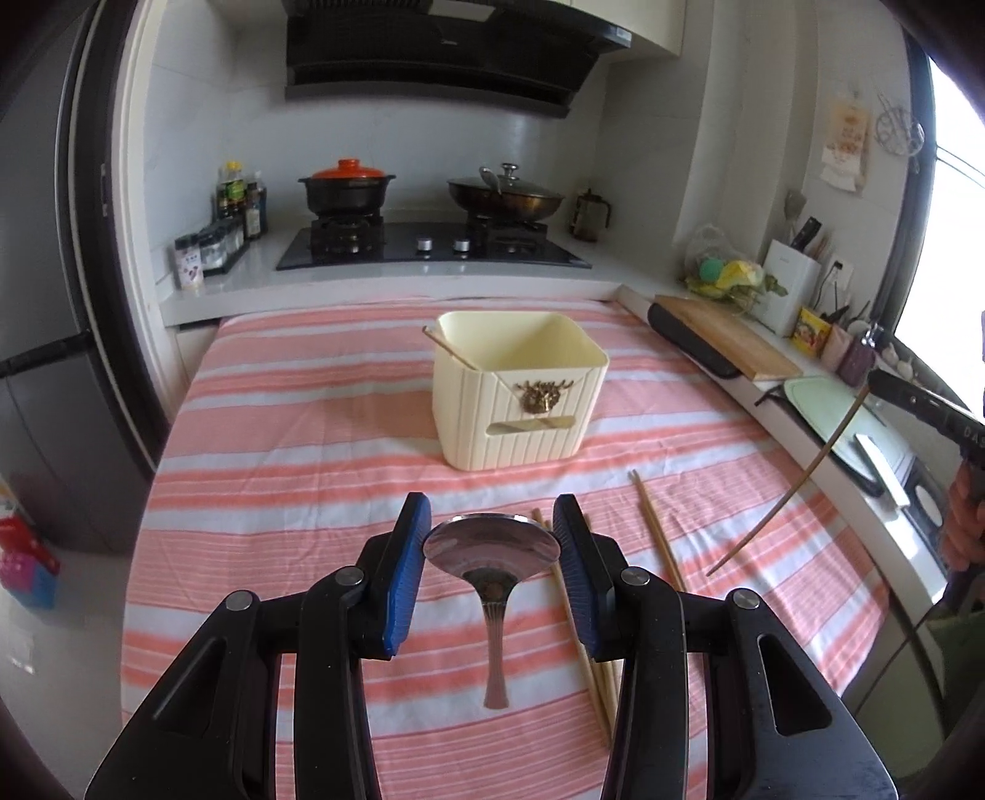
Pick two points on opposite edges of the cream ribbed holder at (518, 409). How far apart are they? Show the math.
Actual size ≈ 18.1 cm
Edge pixels: (519, 464), (521, 311)
Size in the image = √((521 − 519)² + (464 − 311)²) = 153 px
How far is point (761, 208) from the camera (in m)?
0.77
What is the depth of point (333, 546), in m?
0.30
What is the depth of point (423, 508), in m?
0.11
